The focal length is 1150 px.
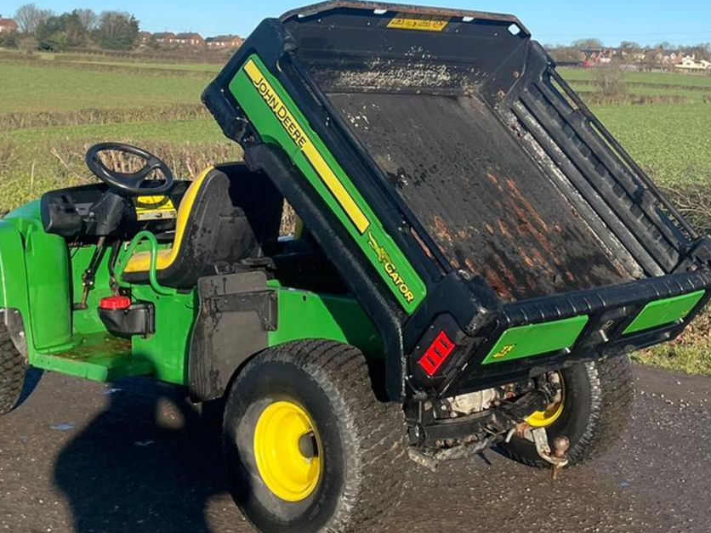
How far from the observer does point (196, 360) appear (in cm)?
509

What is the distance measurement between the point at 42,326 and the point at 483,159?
241 centimetres

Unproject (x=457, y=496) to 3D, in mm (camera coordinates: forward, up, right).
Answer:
(5261, -1018, 456)

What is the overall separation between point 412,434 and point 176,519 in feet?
3.53

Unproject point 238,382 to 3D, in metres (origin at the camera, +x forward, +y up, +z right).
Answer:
(4.73, -0.46, -0.47)

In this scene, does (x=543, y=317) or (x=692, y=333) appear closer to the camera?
(x=543, y=317)

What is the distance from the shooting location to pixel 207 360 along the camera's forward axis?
5041mm

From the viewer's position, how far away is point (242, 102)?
4.61 meters

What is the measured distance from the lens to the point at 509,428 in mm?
5024

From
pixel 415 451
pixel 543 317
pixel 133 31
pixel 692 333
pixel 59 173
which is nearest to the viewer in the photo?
pixel 543 317

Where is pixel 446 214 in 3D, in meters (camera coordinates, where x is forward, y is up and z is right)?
(4.65, 0.21, 0.37)

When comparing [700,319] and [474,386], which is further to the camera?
[700,319]

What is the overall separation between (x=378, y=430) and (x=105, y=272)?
208 centimetres

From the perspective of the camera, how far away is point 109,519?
4947 millimetres

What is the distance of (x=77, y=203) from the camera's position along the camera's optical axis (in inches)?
231

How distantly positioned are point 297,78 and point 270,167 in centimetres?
36

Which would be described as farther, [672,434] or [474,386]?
[672,434]

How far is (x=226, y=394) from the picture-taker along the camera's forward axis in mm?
4987

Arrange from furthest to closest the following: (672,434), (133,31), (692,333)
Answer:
1. (133,31)
2. (692,333)
3. (672,434)

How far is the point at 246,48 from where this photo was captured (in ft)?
15.0

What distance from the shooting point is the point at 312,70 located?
15.4ft

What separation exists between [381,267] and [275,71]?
0.92 metres

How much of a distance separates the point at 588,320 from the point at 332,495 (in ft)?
3.73
